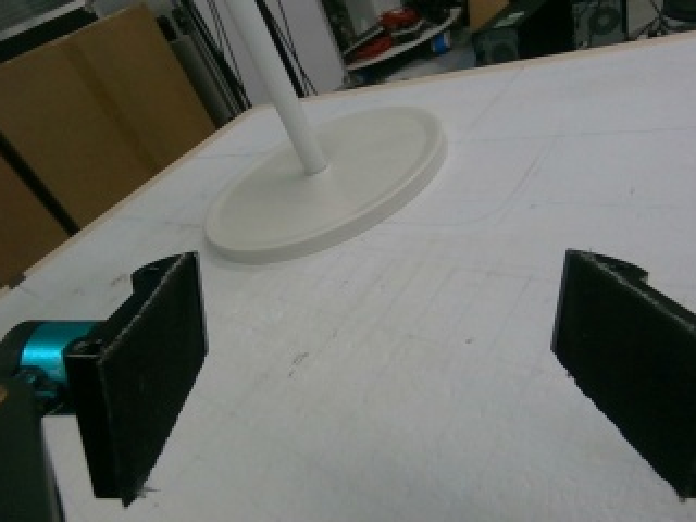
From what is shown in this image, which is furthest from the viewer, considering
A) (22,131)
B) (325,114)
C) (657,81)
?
(22,131)

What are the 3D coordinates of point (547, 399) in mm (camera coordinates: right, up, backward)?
(71, -50, -172)

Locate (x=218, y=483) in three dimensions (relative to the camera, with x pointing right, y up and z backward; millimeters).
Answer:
(-54, -94, -196)

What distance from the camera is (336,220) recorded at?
12.23 inches

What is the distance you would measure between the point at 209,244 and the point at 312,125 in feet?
0.697

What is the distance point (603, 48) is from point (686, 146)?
0.178m

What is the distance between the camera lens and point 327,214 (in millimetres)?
323

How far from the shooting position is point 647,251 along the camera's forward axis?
208 millimetres

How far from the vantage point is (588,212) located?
242 millimetres

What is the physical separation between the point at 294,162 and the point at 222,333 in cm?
20.3

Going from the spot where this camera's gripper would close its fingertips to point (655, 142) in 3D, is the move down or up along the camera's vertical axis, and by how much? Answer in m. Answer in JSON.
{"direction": "up", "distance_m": 0.072}

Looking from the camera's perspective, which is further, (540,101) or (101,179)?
(101,179)

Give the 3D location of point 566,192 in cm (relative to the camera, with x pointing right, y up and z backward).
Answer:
(11.9, 3.7, -26.1)

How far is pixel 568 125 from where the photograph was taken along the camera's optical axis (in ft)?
1.036

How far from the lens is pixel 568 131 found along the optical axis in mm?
310

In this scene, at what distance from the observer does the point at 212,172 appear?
53.4 cm

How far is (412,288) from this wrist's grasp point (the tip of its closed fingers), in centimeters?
13.8

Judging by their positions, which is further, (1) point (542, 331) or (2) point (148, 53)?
(2) point (148, 53)

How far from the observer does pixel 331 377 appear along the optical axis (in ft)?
0.720

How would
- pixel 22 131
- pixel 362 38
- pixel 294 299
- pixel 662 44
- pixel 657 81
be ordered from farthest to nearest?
pixel 362 38, pixel 22 131, pixel 662 44, pixel 657 81, pixel 294 299

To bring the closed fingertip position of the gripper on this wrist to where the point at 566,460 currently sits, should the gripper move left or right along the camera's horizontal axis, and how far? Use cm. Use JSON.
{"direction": "right", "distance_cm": 6.5}

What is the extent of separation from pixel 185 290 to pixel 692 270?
19.6cm

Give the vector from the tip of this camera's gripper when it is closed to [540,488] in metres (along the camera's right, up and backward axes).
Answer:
(0.056, -0.065, -0.037)

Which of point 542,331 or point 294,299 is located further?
point 294,299

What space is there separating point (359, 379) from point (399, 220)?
124 mm

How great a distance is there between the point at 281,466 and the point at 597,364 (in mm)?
142

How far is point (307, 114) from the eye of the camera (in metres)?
0.571
